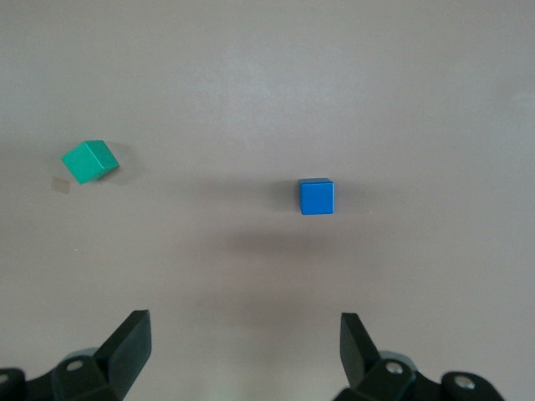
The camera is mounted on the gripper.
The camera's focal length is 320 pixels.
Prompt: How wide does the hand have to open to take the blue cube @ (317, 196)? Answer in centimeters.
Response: 5.3cm

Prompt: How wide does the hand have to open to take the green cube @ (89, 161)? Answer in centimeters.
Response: 6.7cm

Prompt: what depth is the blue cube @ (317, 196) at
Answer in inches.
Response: Around 19.4in.

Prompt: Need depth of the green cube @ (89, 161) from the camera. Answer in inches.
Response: The camera is 19.1in from the green cube @ (89, 161).

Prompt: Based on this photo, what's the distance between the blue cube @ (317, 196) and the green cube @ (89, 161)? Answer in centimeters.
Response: About 34.8cm apart.

